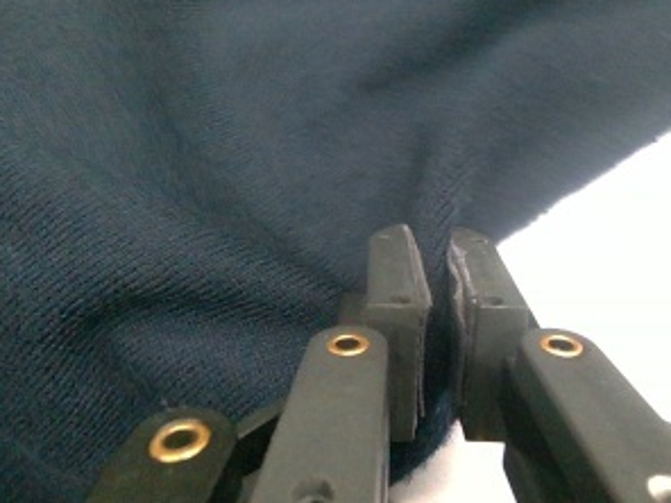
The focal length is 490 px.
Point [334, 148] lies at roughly 0.168 metres from the camera.
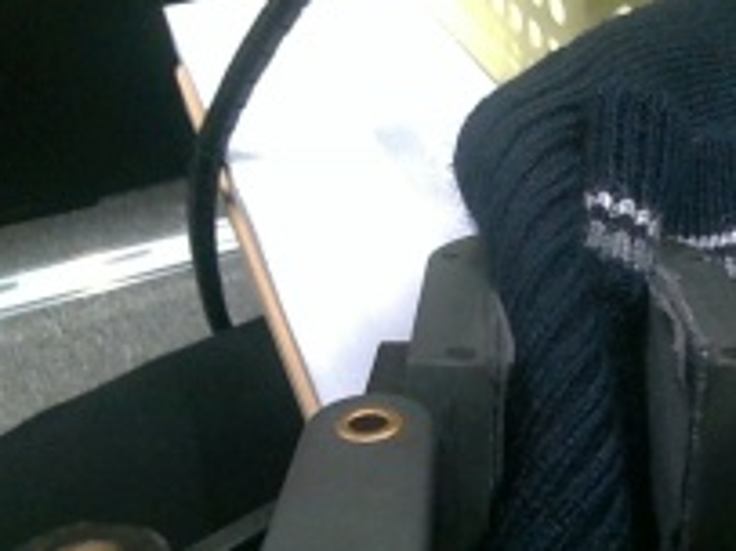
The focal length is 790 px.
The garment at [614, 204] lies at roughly 0.099 metres from the camera.
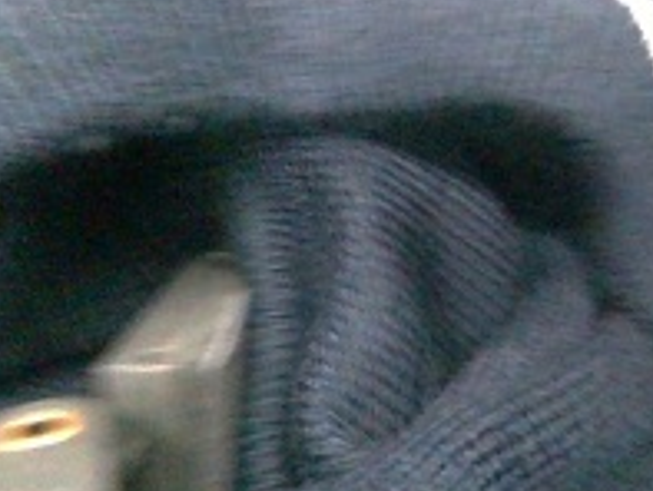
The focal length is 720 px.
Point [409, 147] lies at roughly 0.105 metres from the camera.
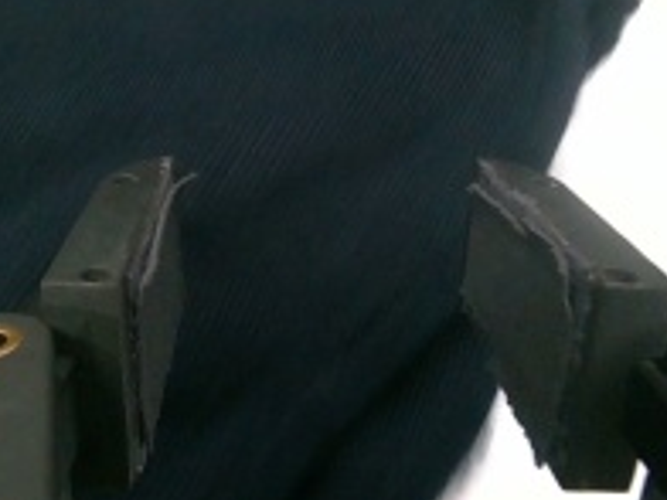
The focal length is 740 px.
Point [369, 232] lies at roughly 0.155 metres from the camera.
